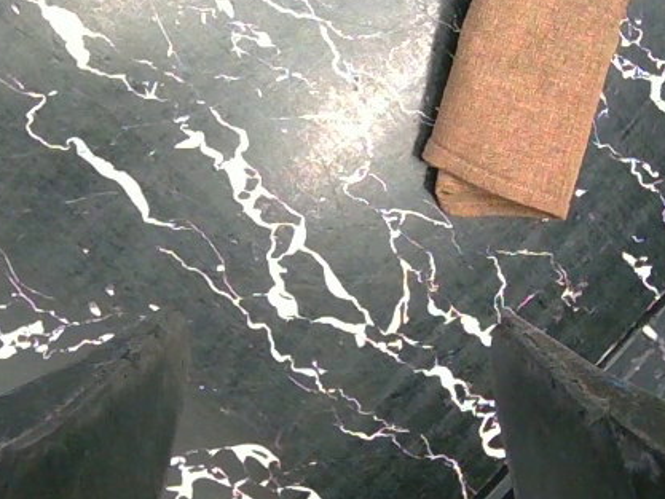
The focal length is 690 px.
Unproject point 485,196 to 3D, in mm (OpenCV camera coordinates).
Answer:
(82, -28, 366)

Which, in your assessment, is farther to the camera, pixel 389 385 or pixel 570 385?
pixel 389 385

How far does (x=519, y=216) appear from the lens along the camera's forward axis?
0.380 m

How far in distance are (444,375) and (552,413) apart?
11.87 inches

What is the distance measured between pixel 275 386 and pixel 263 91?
15.5 cm

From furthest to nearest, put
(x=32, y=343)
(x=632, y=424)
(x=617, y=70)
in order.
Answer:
(x=617, y=70)
(x=32, y=343)
(x=632, y=424)

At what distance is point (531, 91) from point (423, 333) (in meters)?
0.143

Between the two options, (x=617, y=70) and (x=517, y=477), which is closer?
(x=517, y=477)

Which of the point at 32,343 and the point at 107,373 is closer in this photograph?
the point at 107,373

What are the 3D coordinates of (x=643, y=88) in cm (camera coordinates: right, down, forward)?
(17.6, -9.1, 38.2)

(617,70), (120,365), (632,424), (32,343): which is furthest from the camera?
(617,70)

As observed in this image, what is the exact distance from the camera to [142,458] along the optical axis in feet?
0.389

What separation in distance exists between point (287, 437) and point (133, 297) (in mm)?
117

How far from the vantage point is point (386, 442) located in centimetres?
40.2

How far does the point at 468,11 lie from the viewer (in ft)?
1.065

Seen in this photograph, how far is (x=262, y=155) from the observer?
1.098 feet

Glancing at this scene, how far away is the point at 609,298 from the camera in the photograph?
16.40 inches

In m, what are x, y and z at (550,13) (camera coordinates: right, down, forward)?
(0.103, -0.111, 0.320)

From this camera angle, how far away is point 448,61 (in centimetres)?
34.6

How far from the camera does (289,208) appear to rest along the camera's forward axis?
346 mm

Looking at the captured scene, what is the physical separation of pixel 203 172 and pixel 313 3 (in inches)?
3.73

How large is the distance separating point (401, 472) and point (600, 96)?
24.5cm

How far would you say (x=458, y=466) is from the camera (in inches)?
16.60
